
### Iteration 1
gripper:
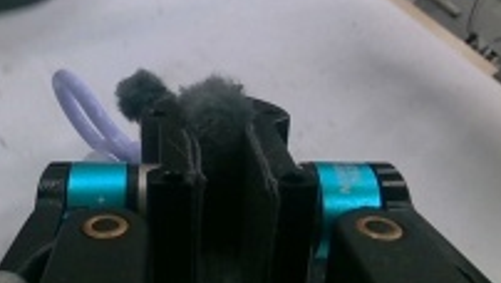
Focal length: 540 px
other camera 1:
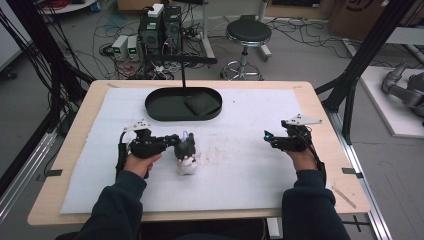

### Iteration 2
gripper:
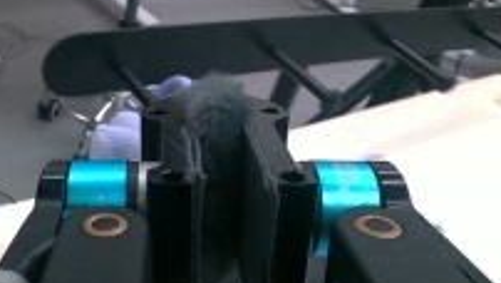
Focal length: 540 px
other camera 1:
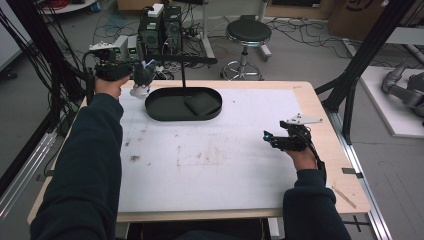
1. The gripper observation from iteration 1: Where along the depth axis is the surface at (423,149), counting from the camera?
35.3 cm.
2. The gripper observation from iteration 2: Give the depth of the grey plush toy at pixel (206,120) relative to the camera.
11.0 cm.
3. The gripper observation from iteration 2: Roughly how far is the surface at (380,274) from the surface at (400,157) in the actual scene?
46.8 cm.
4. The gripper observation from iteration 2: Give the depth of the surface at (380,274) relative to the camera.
6.8 cm.
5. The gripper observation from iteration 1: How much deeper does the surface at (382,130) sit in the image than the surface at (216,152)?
24.0 cm.
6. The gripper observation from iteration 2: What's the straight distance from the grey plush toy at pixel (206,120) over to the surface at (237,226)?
2.3 cm.
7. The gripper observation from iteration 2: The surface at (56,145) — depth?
129.7 cm.
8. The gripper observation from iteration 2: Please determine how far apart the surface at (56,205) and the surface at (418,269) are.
5.4 cm.
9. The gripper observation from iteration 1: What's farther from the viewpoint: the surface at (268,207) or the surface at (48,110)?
The surface at (48,110).
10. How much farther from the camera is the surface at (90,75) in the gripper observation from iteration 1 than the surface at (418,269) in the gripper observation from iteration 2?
16.7 cm.
